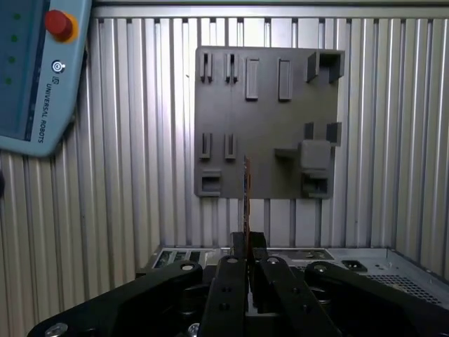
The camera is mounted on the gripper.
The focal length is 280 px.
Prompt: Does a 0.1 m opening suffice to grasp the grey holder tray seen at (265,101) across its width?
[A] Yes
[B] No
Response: B

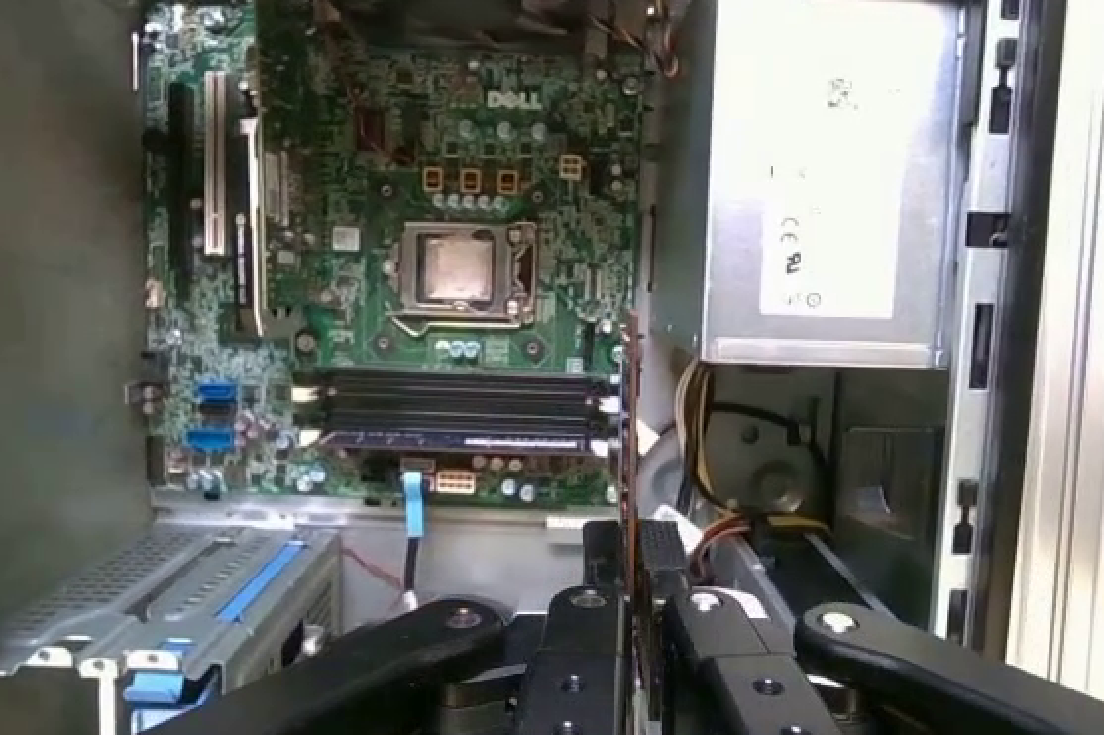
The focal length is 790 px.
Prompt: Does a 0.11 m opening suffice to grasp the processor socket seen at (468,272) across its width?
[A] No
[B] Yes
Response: B

